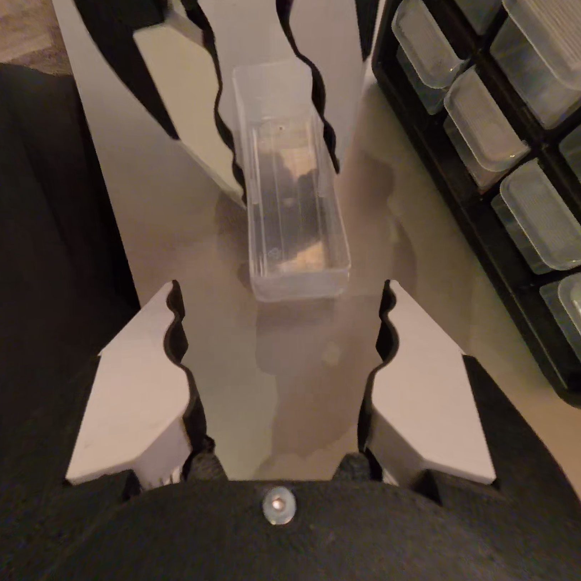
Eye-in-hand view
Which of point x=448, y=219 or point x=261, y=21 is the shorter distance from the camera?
Point x=448, y=219
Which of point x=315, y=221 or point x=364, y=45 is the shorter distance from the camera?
Point x=364, y=45
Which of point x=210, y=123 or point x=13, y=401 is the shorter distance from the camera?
Point x=210, y=123
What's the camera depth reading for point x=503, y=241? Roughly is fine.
18 centimeters
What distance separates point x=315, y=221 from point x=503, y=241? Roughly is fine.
12 centimeters
